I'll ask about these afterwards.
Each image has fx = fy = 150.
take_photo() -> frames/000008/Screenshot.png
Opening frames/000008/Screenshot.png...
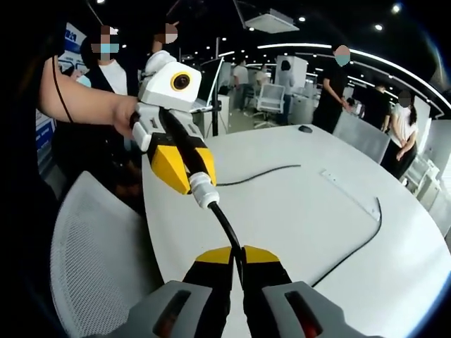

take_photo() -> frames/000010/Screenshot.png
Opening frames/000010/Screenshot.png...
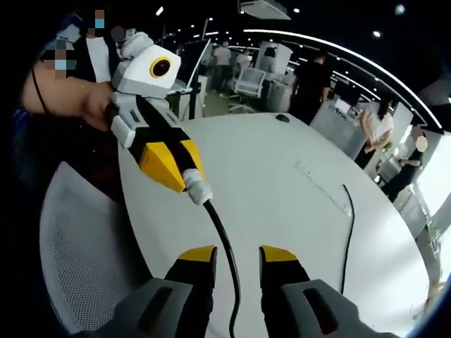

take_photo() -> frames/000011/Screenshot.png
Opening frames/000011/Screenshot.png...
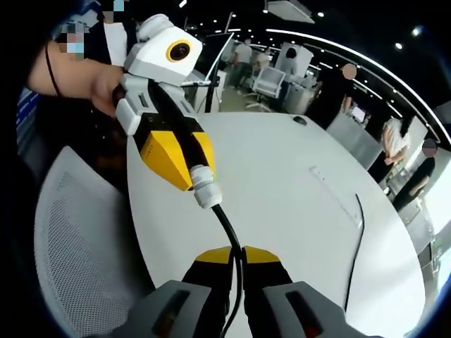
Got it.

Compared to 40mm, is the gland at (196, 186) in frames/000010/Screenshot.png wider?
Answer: no
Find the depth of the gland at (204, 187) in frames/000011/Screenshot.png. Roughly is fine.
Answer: I'd estimate 102mm.
